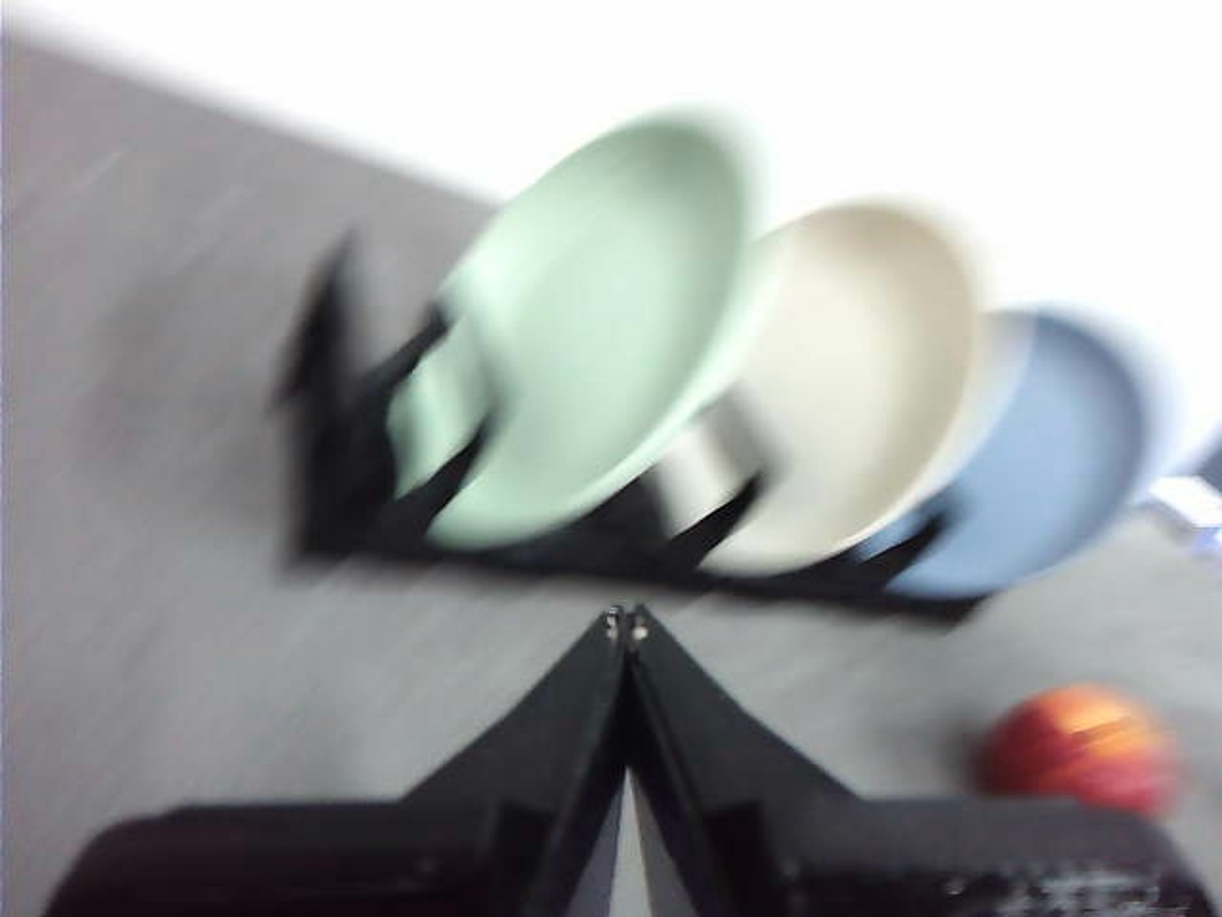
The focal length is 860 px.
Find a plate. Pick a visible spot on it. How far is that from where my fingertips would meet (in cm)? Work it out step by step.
Where the fingertips would meet: pixel (624, 634), depth ≈ 13.3 cm
Plate: pixel (1062, 459), depth ≈ 49.2 cm
Forward = object depth − fingertip depth = 49.2 − 13.3 = 35.9 cm
Right of the fingertips ≈ 24.7 cm
Down from the fingertips ≈ -2.7 cm
Distance = √(forward² + right² + down²) = √(35.9² + 24.7² + (-2.7)²) = 43.7 cm
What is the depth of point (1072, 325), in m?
0.507
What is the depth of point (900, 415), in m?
0.390
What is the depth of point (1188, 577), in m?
0.900
